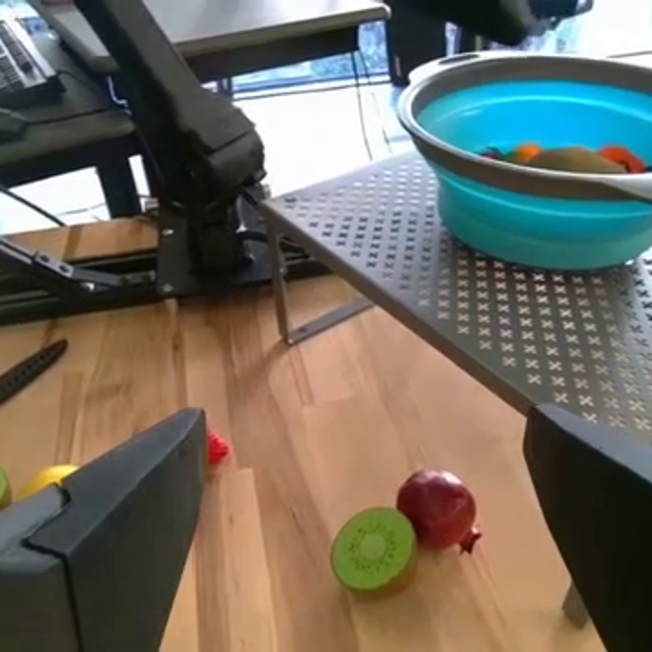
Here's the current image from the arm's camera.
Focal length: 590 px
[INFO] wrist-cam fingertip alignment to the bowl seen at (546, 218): 10.6 cm right and 0.1 cm up
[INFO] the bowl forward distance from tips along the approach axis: 20.9 cm
